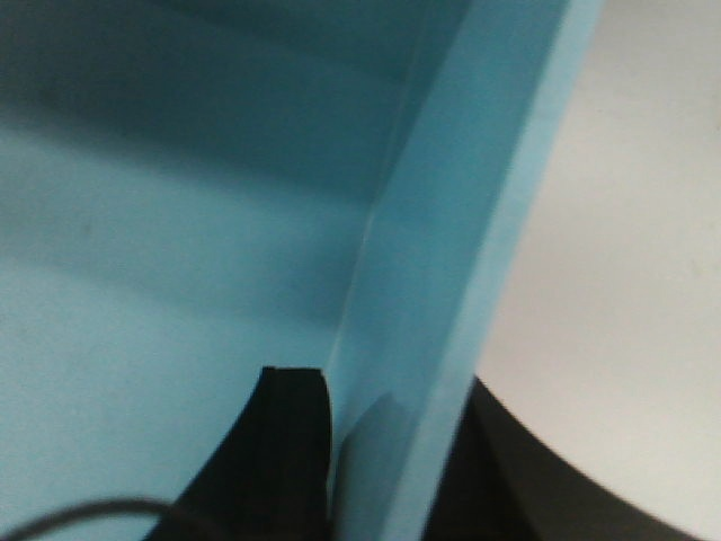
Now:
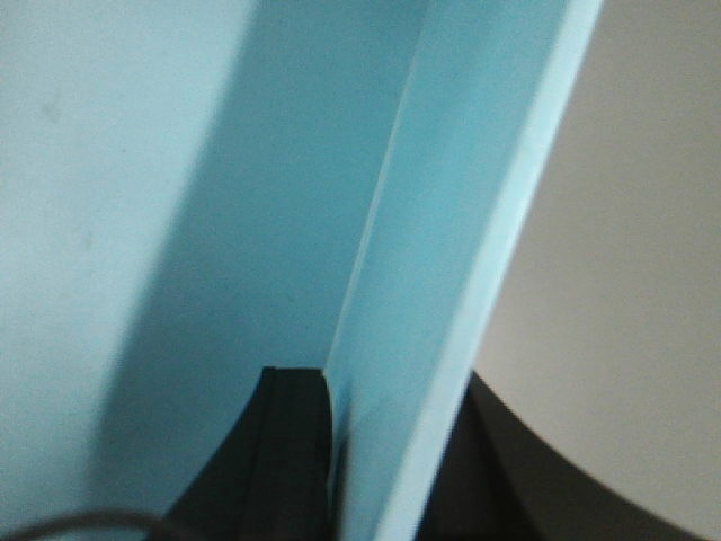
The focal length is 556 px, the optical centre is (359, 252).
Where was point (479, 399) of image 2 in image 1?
[476, 400]
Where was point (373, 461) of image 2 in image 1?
[371, 461]
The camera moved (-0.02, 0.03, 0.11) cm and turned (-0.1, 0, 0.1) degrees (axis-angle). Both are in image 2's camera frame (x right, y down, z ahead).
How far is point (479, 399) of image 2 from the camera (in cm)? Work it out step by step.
Match in image 1: (476, 400)
Lens distortion: small
With the camera's turn undone = (476, 400) rotated by (0.1, 0, -0.1) degrees = (476, 399)
Parallax in x = 476 - 479 = -3 px, too small to triangulate
Estimated depth ≈ 8.9 cm
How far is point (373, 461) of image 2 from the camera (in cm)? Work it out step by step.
Match in image 1: (371, 461)
Lens distortion: small
With the camera's turn undone = (371, 461) rotated by (0.1, 0, -0.1) degrees = (371, 460)
Parallax in x = 371 - 373 = -2 px, too small to triangulate
Estimated depth ≈ 7.7 cm
